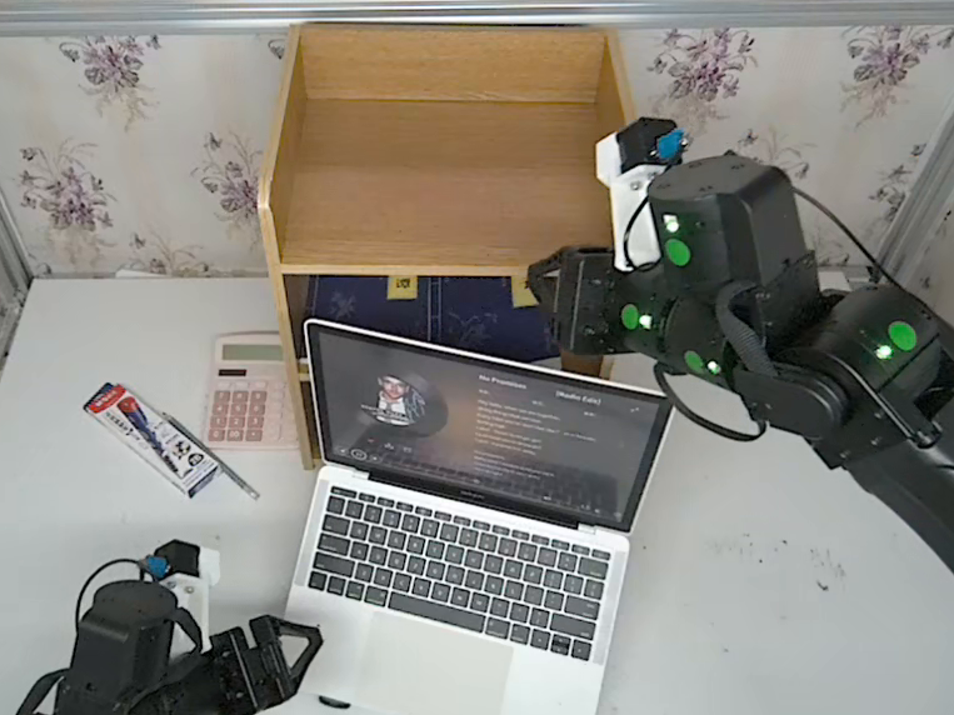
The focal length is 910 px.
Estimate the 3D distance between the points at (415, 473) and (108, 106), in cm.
58.3
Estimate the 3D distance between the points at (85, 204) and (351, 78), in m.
0.458
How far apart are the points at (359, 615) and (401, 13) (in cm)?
62.6
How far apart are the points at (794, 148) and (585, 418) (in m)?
0.614
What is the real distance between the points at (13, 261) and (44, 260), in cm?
4.1
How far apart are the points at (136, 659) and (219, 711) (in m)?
0.113
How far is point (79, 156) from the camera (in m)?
1.135
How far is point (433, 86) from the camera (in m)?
0.933
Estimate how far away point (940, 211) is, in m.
1.168
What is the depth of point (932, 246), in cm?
119.8
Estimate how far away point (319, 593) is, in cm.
87.5
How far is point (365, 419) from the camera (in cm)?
82.0
